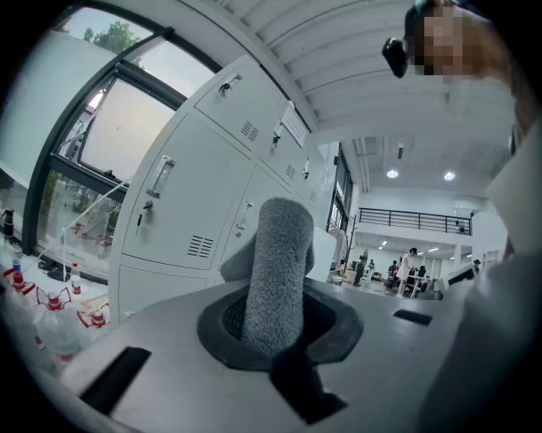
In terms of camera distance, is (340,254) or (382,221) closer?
(340,254)

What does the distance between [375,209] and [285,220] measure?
259.57 inches

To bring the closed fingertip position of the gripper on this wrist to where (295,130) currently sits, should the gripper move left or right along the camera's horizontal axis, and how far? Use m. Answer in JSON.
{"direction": "right", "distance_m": 0.123}

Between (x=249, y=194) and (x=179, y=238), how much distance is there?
10.90 inches

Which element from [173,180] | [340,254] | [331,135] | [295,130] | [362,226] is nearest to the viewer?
[173,180]

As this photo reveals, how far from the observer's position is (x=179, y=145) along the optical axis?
278 mm

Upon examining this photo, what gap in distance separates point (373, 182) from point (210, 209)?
654.0 cm

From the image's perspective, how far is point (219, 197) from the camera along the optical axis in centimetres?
38.9

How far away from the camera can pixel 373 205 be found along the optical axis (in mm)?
4904

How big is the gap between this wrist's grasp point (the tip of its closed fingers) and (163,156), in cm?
38.6

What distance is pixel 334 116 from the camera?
140.5 centimetres

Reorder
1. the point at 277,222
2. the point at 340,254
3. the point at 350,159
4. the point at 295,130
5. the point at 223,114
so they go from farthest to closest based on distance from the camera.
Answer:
the point at 350,159
the point at 340,254
the point at 295,130
the point at 223,114
the point at 277,222

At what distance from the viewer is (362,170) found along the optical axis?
14.305ft

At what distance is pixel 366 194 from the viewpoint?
5.243 meters

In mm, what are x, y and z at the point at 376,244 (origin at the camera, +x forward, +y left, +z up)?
(5247, -5128, -1476)

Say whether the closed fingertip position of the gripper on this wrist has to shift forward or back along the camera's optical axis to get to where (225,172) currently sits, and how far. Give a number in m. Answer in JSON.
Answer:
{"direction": "forward", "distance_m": 0.283}

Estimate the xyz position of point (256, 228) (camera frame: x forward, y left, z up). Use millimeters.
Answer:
(510, 68, -55)

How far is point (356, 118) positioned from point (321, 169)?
113.5cm

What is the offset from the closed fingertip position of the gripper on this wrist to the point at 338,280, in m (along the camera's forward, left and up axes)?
(1.057, -0.675, -0.631)

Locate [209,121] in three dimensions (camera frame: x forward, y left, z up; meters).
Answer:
(0.324, 0.199, 0.296)

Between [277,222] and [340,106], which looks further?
[340,106]

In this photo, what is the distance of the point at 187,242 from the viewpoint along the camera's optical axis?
0.326 metres

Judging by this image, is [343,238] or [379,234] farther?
[379,234]

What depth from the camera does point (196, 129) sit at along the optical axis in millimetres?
303

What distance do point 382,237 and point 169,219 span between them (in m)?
6.776

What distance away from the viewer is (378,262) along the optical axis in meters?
5.141

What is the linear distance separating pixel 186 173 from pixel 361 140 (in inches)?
192.51
